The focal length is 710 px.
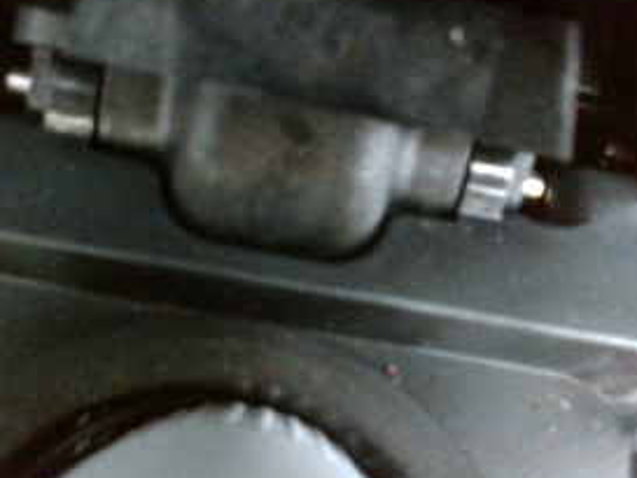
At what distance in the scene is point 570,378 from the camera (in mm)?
82

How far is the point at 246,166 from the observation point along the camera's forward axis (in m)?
0.067

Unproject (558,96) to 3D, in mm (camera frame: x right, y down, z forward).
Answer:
(15, -9, 45)

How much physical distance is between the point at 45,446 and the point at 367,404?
2.9cm

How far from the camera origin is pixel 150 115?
71mm

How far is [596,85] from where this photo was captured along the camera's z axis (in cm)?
8.6

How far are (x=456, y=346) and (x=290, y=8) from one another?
46 millimetres

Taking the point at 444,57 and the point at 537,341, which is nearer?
the point at 444,57

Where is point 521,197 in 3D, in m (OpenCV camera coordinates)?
(0.022, -0.005, 0.079)

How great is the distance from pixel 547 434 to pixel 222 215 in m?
0.043

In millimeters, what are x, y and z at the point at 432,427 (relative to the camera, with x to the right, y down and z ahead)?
(11, 18, 68)

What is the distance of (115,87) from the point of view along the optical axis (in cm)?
7.0

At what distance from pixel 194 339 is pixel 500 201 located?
0.035 metres

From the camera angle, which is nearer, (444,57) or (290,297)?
(444,57)

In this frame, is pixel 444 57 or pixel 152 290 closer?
pixel 444 57

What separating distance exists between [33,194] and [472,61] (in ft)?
0.144

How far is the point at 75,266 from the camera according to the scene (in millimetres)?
70

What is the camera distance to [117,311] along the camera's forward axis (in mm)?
75

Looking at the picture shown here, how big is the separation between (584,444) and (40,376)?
0.188ft

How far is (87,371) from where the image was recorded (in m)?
0.064

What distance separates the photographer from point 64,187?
6.9 cm
